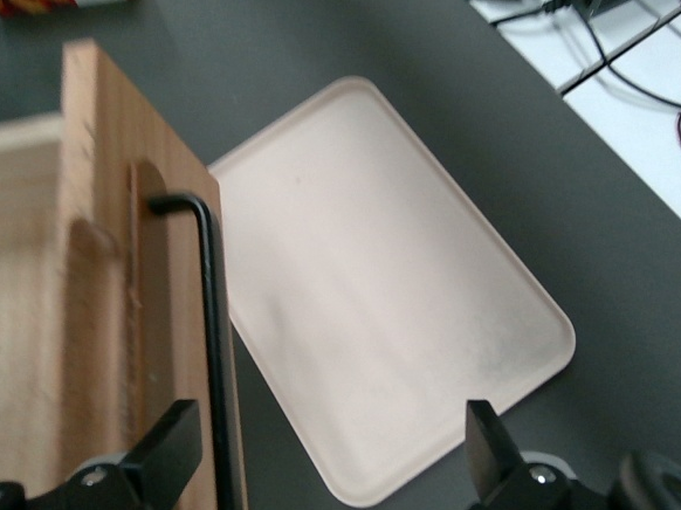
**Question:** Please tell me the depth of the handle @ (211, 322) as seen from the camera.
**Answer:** ~0.188 m

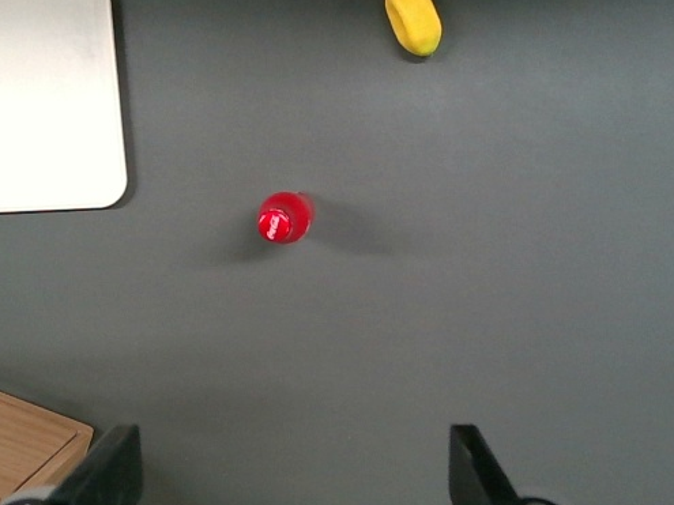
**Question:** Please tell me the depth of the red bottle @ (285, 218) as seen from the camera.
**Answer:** ~0.511 m

